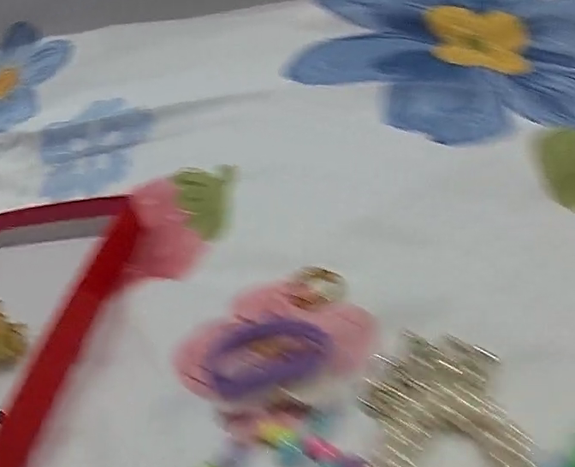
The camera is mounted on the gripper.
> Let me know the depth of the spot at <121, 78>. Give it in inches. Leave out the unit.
16.8
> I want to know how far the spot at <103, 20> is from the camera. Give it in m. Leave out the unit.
0.446
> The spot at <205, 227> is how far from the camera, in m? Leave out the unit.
0.295
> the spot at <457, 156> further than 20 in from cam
No
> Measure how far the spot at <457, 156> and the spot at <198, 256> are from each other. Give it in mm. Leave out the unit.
151
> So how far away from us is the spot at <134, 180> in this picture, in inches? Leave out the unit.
14.1
